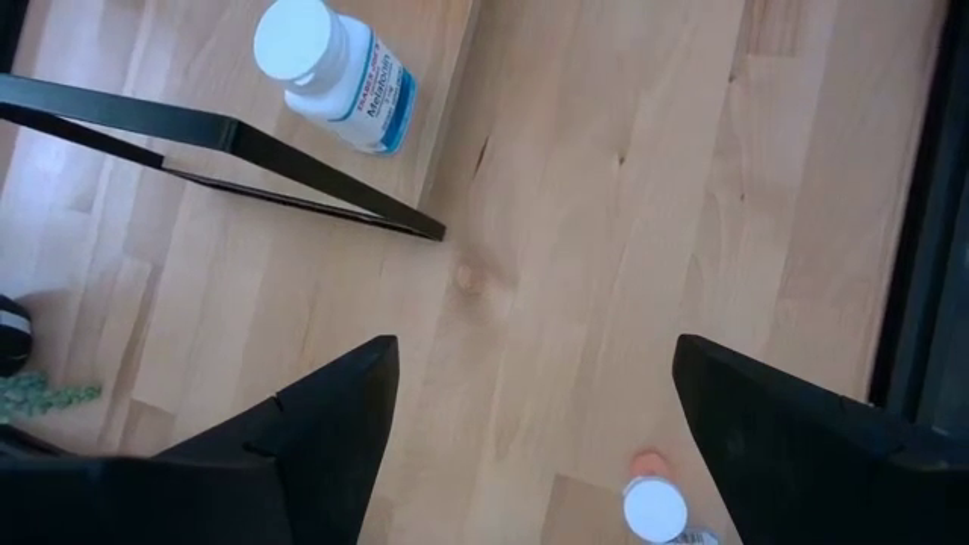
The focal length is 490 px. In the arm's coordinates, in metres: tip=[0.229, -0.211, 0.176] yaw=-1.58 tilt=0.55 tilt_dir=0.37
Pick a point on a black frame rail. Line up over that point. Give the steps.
Black frame rail: at (38, 103)
Where the gripper would land: (579, 359)
Offset right in the image: about -0.177 m
Offset up in the image: about 0.091 m
Image right, in the arm's axes = (cos(yaw), sin(yaw)) = (cos(-1.58), sin(-1.58)) = (-0.009, -1.000)
Image up, in the arm's axes = (-sin(yaw), cos(yaw)) = (1.000, -0.009)
Move = offset right * image right + offset up * image up = -0.177 * (-0.009, -1.000) + 0.091 * (1.000, -0.009) = (0.093, 0.176) m
New position = tip + move = (0.229, -0.211) + (0.093, 0.176) = (0.322, -0.035) m
Length of the move = sqrt(0.093^2 + 0.176^2) = 0.199 m
Already lined up (within 0.02 m)? 0.199 >= 0.02, so no
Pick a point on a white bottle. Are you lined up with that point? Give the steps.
White bottle: at (344, 77)
Where the gripper would land: (579, 359)
Offset right in the image: about -0.096 m
Offset up in the image: about 0.129 m
Image right, in the arm's axes = (cos(yaw), sin(yaw)) = (cos(-1.58), sin(-1.58)) = (-0.009, -1.000)
Image up, in the arm's axes = (-sin(yaw), cos(yaw)) = (1.000, -0.009)
Move = offset right * image right + offset up * image up = -0.096 * (-0.009, -1.000) + 0.129 * (1.000, -0.009) = (0.130, 0.095) m
New position = tip + move = (0.229, -0.211) + (0.130, 0.095) = (0.359, -0.116) m
Length of the move = sqrt(0.130^2 + 0.095^2) = 0.161 m
Lined up (within 0.02 m)? 0.161 >= 0.02, so no
